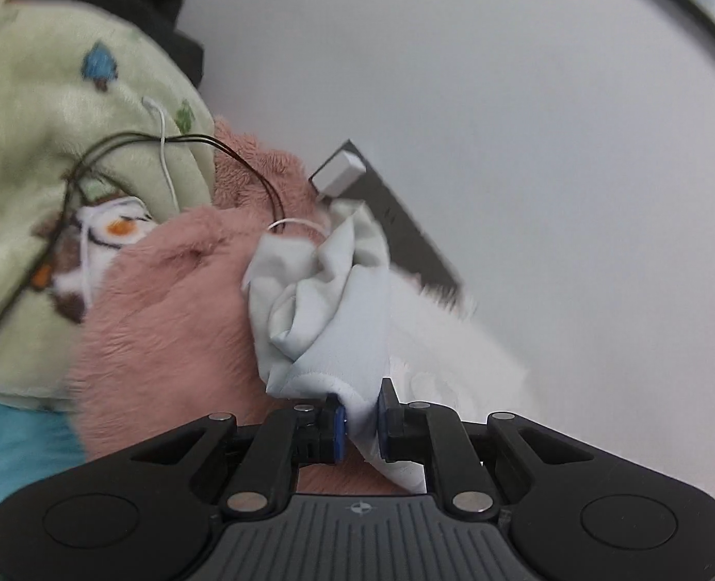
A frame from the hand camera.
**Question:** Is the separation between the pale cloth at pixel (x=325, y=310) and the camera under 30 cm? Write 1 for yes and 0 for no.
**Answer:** 1

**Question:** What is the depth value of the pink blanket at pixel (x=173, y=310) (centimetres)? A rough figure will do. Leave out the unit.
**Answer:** 19

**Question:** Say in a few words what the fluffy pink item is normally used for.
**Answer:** Keeping warm

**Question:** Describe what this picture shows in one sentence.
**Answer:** A black gripper pinches a pale, crumpled cloth in front of a fuzzy pink fabric and a light green printed one, beside a plain pale wall-like surface.

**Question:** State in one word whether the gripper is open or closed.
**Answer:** Closed

